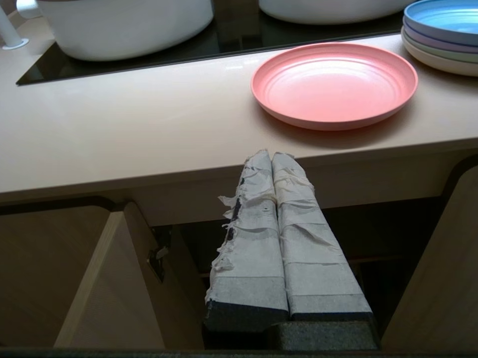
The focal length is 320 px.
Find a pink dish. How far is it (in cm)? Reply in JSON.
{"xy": [333, 83], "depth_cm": 44.2}
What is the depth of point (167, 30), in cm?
55.9
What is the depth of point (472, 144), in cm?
34.0
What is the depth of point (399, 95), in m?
0.388
